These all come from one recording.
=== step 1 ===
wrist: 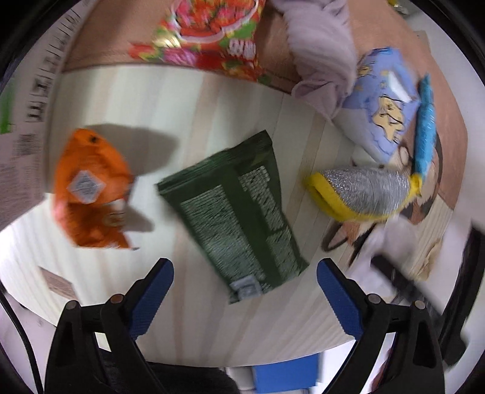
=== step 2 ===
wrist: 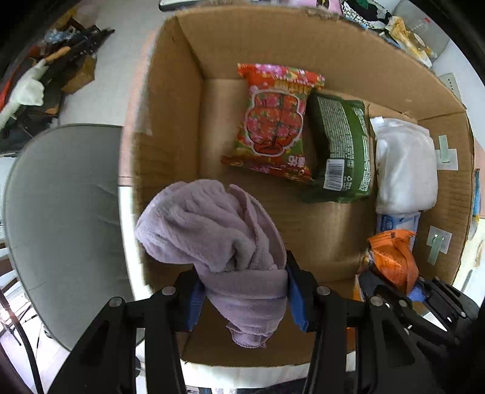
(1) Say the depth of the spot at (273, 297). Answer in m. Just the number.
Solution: 0.088
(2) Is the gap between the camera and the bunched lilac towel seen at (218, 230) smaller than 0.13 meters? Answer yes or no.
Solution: yes
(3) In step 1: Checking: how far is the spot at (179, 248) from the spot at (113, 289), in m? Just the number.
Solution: 0.143
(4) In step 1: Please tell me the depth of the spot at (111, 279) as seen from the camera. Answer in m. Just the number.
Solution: 0.198
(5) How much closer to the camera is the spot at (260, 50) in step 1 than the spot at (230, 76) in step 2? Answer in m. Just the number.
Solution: 0.029
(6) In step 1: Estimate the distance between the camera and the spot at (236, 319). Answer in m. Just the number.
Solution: 0.280
